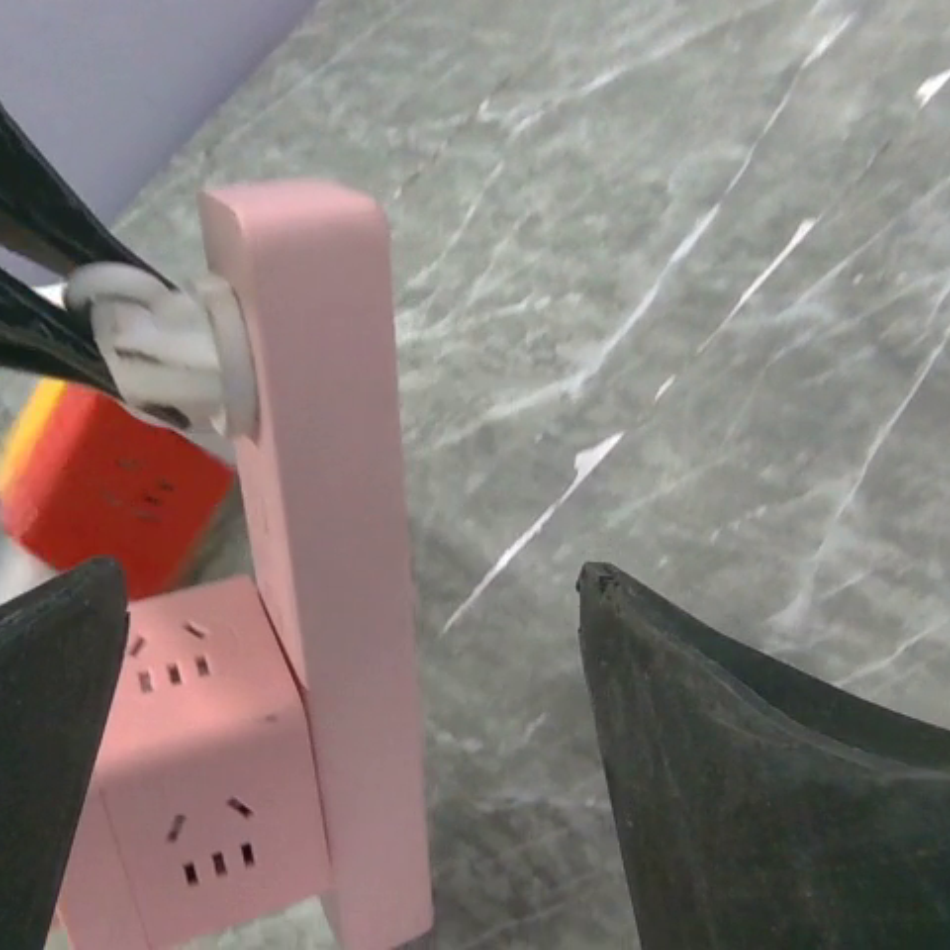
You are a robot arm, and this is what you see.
Camera's view: is rightward or leftward the way to push the plug near <143, 337> so it ends up touching the strip near <311, 396>?
Answer: Rightward.
If you walked around to the far side and faced the camera, would the plug near <143, 337> be on your left or right relative to the strip near <311, 396>?
Answer: Right.
